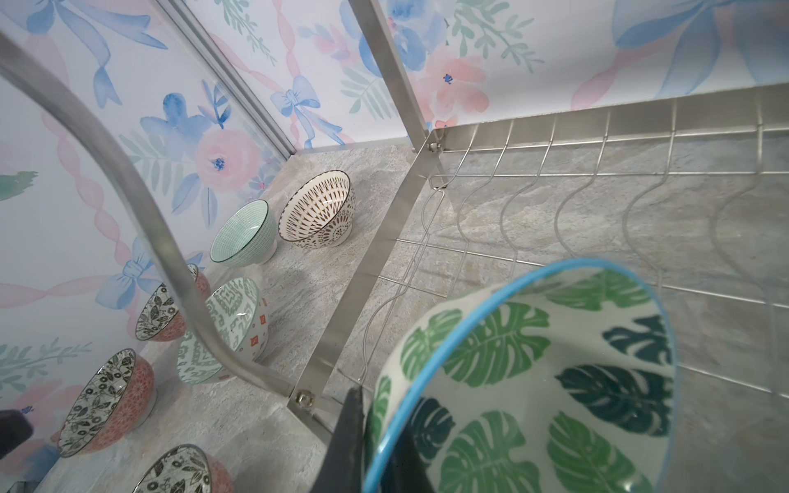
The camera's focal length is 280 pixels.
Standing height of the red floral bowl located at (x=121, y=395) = 0.057 m
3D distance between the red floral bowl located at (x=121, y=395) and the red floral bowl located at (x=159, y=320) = 0.129 m
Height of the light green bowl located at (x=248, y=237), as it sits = 0.059 m
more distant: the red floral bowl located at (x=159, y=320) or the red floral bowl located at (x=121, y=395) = the red floral bowl located at (x=159, y=320)
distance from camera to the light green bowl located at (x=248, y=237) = 0.475 m
